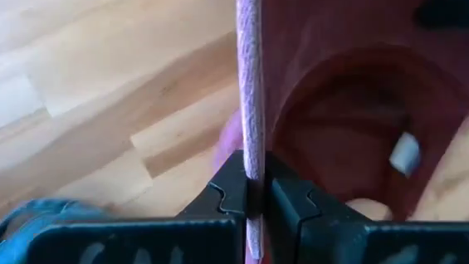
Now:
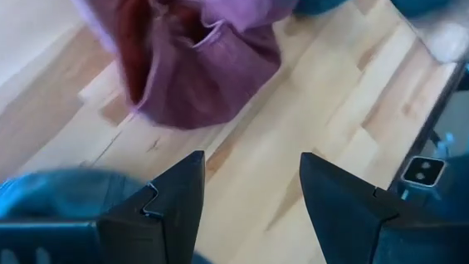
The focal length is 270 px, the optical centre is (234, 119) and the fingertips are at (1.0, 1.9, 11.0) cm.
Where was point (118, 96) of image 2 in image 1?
[165, 151]
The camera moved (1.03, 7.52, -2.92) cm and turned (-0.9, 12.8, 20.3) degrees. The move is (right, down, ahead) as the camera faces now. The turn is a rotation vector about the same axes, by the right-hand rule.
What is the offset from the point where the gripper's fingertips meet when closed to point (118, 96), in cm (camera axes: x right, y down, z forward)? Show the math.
Match in image 1: (165, 151)
Lens distortion: small
With the camera's turn undone = (165, 151) rotated by (0.9, -12.8, -20.3) degrees = (114, 184)
Shift in y = 184 - 96 = 88 px
Pixels from centre = 184 - 119 = 65 px
Depth = (focal length * move down - pixels from centre * move ahead) / shift = (270 * 7.52 - 65 * (-2.92)) / 88 = (2030.4 - (-189.8)) / 88 = 2220.2 / 88 = 25.2 cm
Right of the camera = (x - centre x) * depth / focal length = (118 - 234) * 25.2 / 270 = -10.8 cm
Down from the camera = (y - centre y) * depth / focal length = (96 - 119) * 25.2 / 270 = -2.1 cm
Offset = (right, down, depth) - fingertips = (-10.8, -2.1, 25.2) - (1.0, 1.9, 11.0) = (-11.8, -4.0, 14.2) cm
Between the fingers? no
